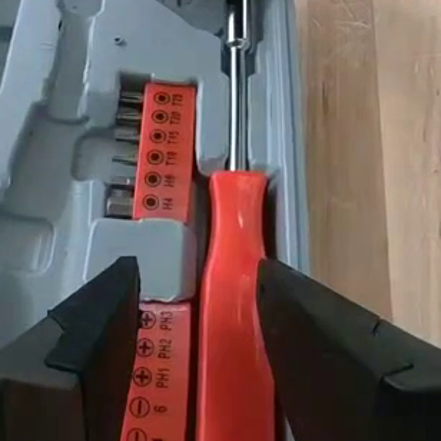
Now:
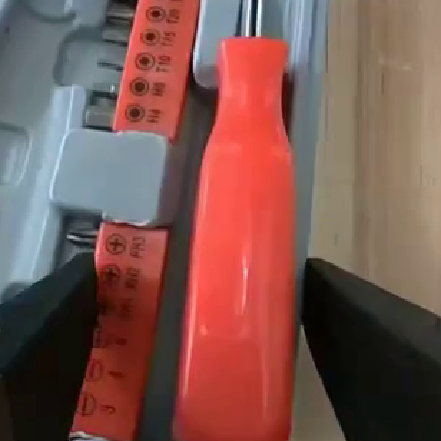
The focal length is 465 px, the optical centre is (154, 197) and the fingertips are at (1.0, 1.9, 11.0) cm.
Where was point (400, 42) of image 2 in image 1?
[341, 182]
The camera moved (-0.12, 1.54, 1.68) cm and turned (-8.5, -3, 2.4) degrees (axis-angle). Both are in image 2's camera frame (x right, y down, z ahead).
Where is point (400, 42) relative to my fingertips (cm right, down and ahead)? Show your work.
Match in image 1: (341, 182)
Lens distortion: small
Without the rotation = (341, 182) rotated by (8.5, 3, -2.4) degrees = (371, 102)
Parallax in y = 102 - 42 = 60 px
Pixels from centre = 102 - 197 = -95 px
Depth = (focal length × move down - pixels from centre × move ahead) / parallax = (465 × 1.54 - (-95) × 1.68) / 60 = (716.1 - (-159.6)) / 60 = 875.7 / 60 = 14.6 cm
Right of the camera = (x - centre x) × depth / focal length = (400 - 154) × 14.6 / 465 = 7.7 cm
Down from the camera = (y - centre y) × depth / focal length = (42 - 197) × 14.6 / 465 = -4.9 cm
From the fingertips = (right, down, depth) - fingertips = (7.7, -4.9, 14.6) - (1.0, 1.9, 11.0) = (6.7, -6.8, 3.6) cm
Between the fingers? no
